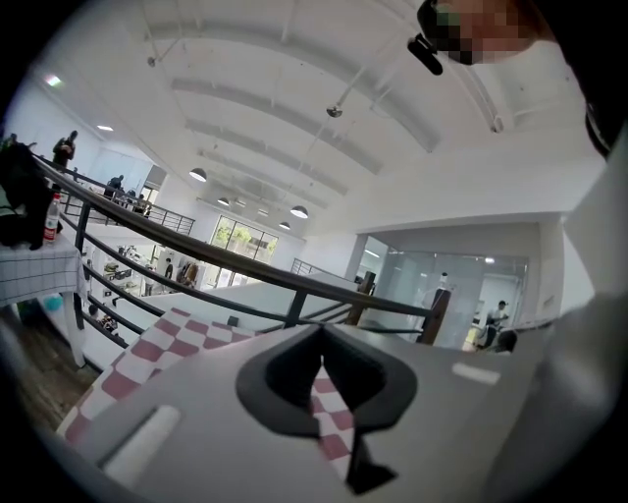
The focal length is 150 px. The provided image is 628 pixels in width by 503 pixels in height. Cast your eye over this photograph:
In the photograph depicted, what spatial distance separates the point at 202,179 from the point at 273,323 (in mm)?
3796

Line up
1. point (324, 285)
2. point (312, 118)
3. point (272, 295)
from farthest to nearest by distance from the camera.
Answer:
point (312, 118)
point (272, 295)
point (324, 285)

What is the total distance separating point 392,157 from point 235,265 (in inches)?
138.35

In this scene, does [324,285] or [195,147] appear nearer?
[324,285]

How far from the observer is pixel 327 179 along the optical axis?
4.13m

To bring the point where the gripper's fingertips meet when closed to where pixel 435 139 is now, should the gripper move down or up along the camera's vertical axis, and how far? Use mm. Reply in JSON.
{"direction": "up", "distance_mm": 1966}

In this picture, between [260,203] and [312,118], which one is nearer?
[312,118]

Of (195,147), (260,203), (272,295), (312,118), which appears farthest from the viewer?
(260,203)

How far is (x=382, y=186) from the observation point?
3.00 meters

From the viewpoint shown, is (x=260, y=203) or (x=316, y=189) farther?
(x=260, y=203)

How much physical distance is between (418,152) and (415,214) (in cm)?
141.1

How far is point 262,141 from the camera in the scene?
10.628 ft

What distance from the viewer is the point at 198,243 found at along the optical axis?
53.3 centimetres

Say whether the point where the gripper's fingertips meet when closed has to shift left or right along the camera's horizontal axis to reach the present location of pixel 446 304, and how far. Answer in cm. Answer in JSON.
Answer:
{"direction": "right", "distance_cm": 151.6}

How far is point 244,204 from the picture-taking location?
206.69 inches

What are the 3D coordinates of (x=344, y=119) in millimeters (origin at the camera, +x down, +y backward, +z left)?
(-2419, -2163, -510)

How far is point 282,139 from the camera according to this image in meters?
3.06

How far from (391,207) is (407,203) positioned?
390 millimetres

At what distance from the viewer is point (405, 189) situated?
232.3cm

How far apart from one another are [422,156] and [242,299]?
375.9 cm

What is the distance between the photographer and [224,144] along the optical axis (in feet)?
10.74

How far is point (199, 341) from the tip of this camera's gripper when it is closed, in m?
0.51

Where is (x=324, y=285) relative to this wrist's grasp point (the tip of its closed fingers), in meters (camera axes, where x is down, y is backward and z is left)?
(0.123, -0.649, -0.030)

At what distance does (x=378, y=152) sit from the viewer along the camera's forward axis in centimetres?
269.5

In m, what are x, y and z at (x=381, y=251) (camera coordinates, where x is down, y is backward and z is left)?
(-0.017, -4.453, -2.019)

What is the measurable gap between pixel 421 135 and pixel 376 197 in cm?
156.0

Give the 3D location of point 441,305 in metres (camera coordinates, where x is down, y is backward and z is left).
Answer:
(0.614, -1.357, -1.422)
